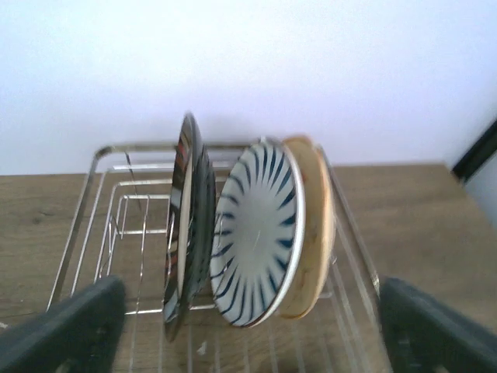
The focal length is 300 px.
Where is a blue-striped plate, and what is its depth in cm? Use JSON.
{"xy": [261, 209], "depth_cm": 33.7}
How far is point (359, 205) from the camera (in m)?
0.514
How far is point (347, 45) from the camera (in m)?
0.393
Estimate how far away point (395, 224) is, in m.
0.495
